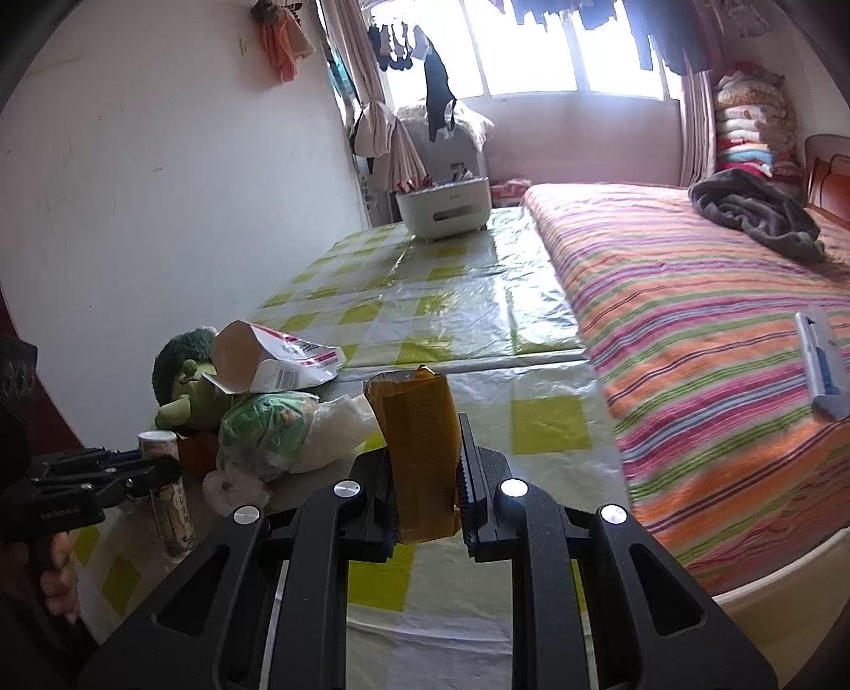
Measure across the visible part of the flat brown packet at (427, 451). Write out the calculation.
Actual span ≈ 1.9 cm
Edges: (391, 460), (461, 444)
Span in the image = sqrt((461 - 391)^2 + (460 - 444)^2) = 72 px
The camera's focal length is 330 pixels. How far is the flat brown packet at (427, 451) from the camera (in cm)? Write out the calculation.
Distance from the camera = focal length * actual span / span in the image = 330 * 1.9 / 72 = 8.7 cm
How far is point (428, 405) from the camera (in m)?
0.08
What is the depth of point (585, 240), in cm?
55.5
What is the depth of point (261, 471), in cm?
19.9
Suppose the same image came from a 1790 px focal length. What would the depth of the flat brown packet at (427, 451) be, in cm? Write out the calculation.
Distance from the camera = focal length * actual span / span in the image = 1790 * 1.9 / 72 = 47.2 cm
